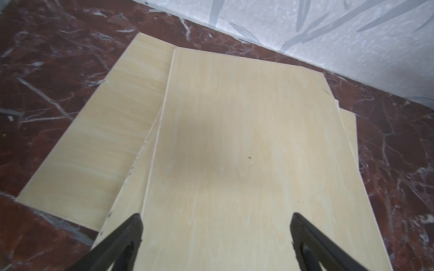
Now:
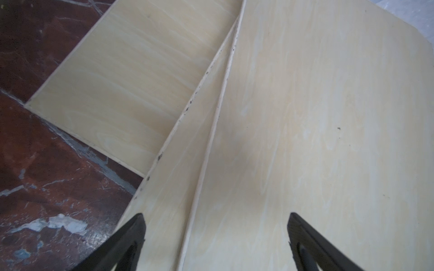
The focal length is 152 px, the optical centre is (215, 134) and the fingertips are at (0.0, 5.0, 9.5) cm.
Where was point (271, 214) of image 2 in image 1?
[199, 240]
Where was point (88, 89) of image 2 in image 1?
[62, 175]
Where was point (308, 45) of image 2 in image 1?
[217, 104]
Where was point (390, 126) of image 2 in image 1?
[293, 145]
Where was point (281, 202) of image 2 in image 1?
[206, 228]
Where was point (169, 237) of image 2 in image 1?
out of view
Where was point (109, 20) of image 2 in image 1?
[77, 124]
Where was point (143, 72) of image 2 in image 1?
[101, 153]
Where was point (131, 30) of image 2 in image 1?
[92, 126]
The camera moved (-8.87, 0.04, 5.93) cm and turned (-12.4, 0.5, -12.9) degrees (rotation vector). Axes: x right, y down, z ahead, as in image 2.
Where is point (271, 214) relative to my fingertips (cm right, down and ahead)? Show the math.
In image 1: (199, 240)
Lens distortion: small
Without the rotation = (199, 240) rotated by (12.4, -0.5, 12.9) degrees = (182, 192)
Parallax in x = 182 - 271 = -89 px
Pixels from centre = 182 - 215 = -33 px
Depth = (focal length * move right - pixels from centre * move ahead) / parallax = (152 * (-8.87) - (-33) * 5.93) / (-89) = (-1348.24 - (-195.69)) / (-89) = -1152.55 / (-89) = 12.9 cm
Right of the camera ≈ 4.7 cm
Down from the camera ≈ 6.3 cm
From the fingertips = (right, down, depth) - fingertips = (4.7, 6.3, 12.9) - (0.0, 5.0, 9.5) = (4.7, 1.3, 3.4) cm
Between the fingers? no
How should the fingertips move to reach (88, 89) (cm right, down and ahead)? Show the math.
In image 1: (62, 175)
Lens distortion: small
Without the rotation = (62, 175) rotated by (12.4, -0.5, 12.9) degrees = (59, 107)
Parallax in x = 59 - 88 = -29 px
Pixels from centre = 59 - 215 = -156 px
Depth = (focal length * move right - pixels from centre * move ahead) / parallax = (152 * (-8.87) - (-156) * 5.93) / (-29) = (-1348.24 - (-925.08)) / (-29) = -423.16 / (-29) = 14.6 cm
Right of the camera ≈ -12.2 cm
Down from the camera ≈ -4.2 cm
From the fingertips = (right, down, depth) - fingertips = (-12.2, -4.2, 14.6) - (0.0, 5.0, 9.5) = (-12.2, -9.2, 5.1) cm
Between the fingers? no
